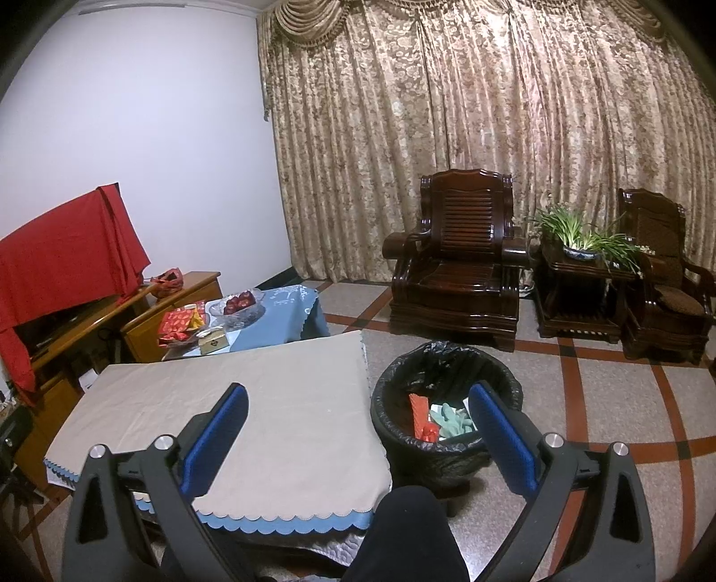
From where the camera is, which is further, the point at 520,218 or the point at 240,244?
the point at 240,244

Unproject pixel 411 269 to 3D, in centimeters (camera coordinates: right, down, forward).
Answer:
(32.2, -22.0, 164.9)

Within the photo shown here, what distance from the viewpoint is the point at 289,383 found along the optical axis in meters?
0.735

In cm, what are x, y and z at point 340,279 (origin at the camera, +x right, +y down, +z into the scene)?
(-18.8, -26.7, 283.8)

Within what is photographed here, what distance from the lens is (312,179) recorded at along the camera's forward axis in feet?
8.224

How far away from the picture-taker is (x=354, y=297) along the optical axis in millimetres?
2422

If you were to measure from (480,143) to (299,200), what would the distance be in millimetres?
1843

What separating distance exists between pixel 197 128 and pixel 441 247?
229.1 centimetres

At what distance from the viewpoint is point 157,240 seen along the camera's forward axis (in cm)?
163.8

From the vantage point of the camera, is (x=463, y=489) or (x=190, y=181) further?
(x=190, y=181)

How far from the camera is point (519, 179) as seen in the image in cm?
164.3

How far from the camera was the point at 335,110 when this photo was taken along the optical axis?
207.9 centimetres

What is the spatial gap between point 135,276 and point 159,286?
225mm

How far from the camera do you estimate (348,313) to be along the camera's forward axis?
217.3 cm

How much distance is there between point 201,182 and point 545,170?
271.0cm

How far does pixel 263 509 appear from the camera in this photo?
39.1 cm

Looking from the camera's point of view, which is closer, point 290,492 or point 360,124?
point 290,492

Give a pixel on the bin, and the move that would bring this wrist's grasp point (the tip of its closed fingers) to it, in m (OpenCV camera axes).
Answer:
(448, 394), offset (0.243, 0.207, 0.568)

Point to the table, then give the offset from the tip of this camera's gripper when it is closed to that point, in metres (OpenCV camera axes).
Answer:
(269, 403), offset (-0.237, 0.222, 0.538)
